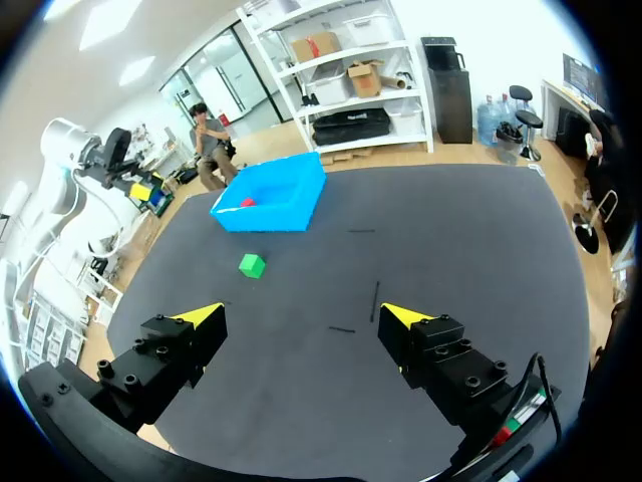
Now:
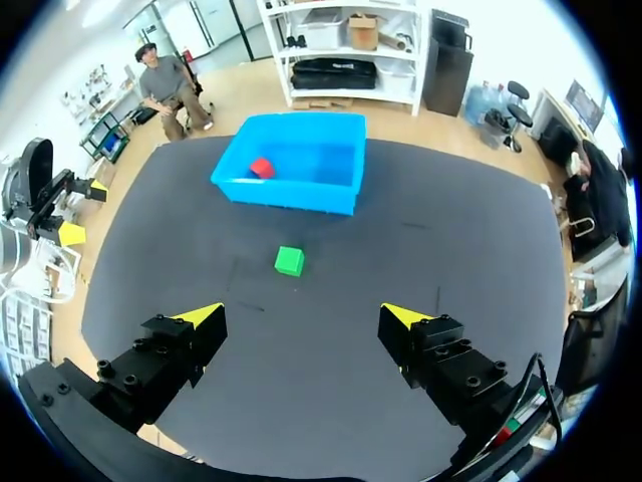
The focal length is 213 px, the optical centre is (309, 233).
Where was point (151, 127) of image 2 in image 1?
[193, 185]
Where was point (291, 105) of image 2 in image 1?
hidden
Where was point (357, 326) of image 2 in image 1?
[295, 316]
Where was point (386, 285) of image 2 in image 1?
[325, 282]
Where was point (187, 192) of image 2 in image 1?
[203, 228]
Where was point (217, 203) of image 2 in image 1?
[220, 234]
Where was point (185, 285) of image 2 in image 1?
[188, 290]
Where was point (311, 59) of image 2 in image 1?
[328, 115]
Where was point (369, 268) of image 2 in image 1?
[313, 269]
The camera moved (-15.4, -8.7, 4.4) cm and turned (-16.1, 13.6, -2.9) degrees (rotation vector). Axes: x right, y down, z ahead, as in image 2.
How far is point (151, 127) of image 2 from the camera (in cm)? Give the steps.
Same point in image 1: (193, 185)
Lens distortion: too large to triangulate
Depth ≈ 226.2 cm
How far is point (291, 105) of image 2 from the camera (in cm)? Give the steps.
Same point in image 1: hidden, so can't triangulate
Depth ≈ 166.2 cm
